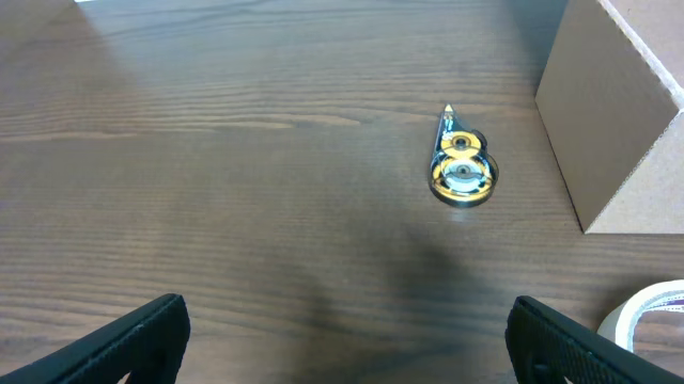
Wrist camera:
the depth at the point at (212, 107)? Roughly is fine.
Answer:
I'd say 35 cm.
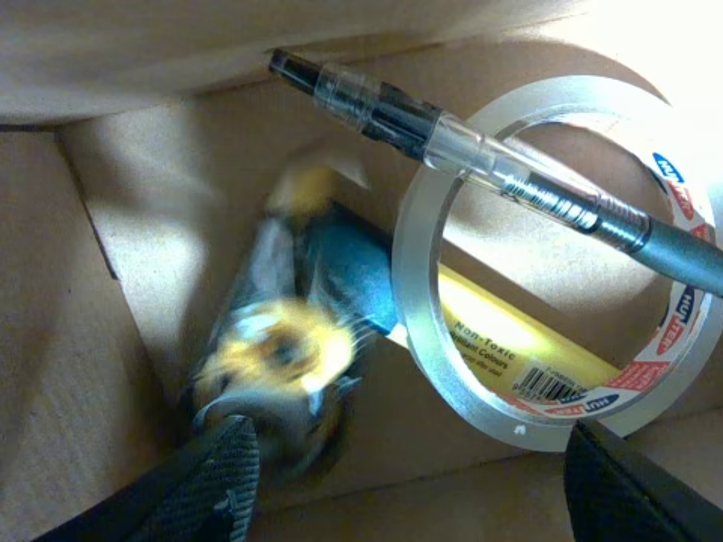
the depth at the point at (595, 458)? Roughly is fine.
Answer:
I'd say 8 cm.
